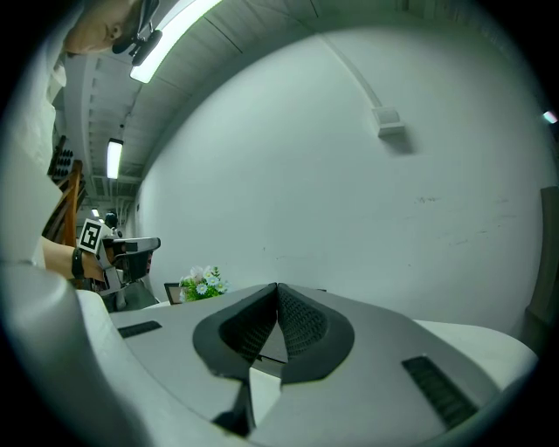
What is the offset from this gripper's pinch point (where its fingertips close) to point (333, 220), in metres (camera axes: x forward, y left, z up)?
(0.292, -0.179, 0.054)

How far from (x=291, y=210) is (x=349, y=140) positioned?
31.0cm

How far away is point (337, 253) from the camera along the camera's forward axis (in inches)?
15.43

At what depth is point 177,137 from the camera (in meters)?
0.969

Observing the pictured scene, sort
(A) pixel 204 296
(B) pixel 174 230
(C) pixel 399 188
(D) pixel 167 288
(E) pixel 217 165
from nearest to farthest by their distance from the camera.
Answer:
(C) pixel 399 188
(A) pixel 204 296
(D) pixel 167 288
(E) pixel 217 165
(B) pixel 174 230

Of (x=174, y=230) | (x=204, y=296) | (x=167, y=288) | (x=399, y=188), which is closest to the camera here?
(x=399, y=188)

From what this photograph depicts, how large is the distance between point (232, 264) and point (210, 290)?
0.244 m

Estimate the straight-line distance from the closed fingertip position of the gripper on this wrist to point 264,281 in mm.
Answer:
463

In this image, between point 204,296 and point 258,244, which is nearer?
point 204,296

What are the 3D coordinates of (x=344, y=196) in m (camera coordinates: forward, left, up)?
(0.381, -0.204, 0.074)

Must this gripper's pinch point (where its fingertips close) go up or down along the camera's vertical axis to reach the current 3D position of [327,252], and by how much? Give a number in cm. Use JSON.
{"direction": "down", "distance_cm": 5.1}

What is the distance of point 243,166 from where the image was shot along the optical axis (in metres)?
0.565

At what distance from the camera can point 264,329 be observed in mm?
82

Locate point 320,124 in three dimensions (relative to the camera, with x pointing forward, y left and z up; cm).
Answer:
(40.4, -15.0, 34.7)

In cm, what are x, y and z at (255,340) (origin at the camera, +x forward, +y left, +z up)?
(7.2, 1.6, -8.2)

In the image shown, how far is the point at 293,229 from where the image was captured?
460 millimetres

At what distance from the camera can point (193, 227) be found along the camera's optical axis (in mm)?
765

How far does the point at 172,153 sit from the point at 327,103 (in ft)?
4.534

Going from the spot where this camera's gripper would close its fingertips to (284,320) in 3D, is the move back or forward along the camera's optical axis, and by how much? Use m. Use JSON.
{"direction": "back", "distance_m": 0.017}

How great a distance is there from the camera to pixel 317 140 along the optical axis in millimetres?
412

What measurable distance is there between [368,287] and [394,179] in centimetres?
34.1

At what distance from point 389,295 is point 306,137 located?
0.606 m

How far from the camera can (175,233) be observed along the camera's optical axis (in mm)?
907

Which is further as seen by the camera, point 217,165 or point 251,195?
point 217,165

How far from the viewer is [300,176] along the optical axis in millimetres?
445

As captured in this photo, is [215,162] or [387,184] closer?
[387,184]

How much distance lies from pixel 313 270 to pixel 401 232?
30.2 centimetres
